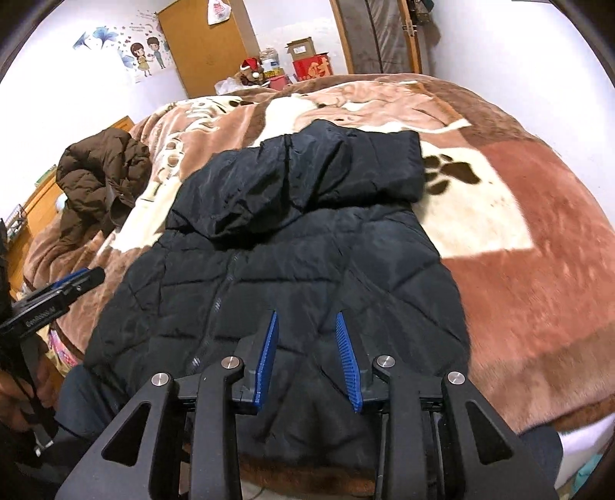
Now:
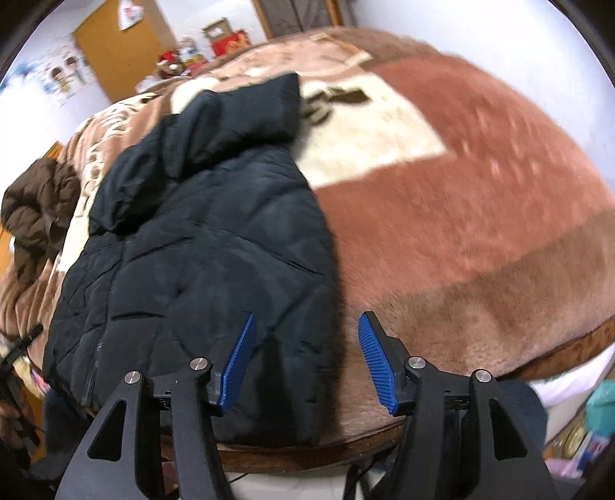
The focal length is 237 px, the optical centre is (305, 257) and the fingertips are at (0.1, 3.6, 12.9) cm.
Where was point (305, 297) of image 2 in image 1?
[452, 363]
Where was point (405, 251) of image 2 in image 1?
[504, 330]
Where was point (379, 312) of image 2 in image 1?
[487, 373]
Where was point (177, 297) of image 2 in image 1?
[319, 337]
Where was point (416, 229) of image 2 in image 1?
[511, 313]
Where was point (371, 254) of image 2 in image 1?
[484, 329]
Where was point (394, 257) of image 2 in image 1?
[498, 333]
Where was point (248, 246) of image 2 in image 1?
[406, 308]
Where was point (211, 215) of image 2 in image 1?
[354, 264]
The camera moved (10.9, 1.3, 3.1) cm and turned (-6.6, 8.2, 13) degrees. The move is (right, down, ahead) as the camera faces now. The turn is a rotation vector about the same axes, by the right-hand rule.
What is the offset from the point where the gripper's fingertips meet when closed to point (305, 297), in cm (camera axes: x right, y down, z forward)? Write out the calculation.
Same point in image 1: (452, 363)
Lens distortion: too large to triangulate
Estimated depth ≈ 14.0 cm
Right of the camera = (x - centre x) · depth / focal length = (305 - 305) · 14.0 / 237 = 0.0 cm
Down from the camera = (y - centre y) · depth / focal length = (297 - 257) · 14.0 / 237 = 2.4 cm
From the fingertips = (right, down, depth) - fingertips = (0.0, 2.4, 14.0) - (0.1, 3.6, 12.9) = (-0.1, -1.2, 1.1) cm
Would the fingertips close on that exact spot? maybe
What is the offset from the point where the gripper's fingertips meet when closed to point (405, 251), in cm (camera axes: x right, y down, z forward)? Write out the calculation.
Same point in image 1: (504, 330)
Lens distortion: too large to triangulate
Estimated depth ≈ 17.0 cm
Right of the camera ≈ 7.6 cm
Down from the camera ≈ -0.5 cm
From the fingertips = (right, down, depth) - fingertips = (7.6, -0.5, 17.0) - (0.1, 3.6, 12.9) = (7.5, -4.1, 4.1) cm
Would the fingertips close on that exact spot? no
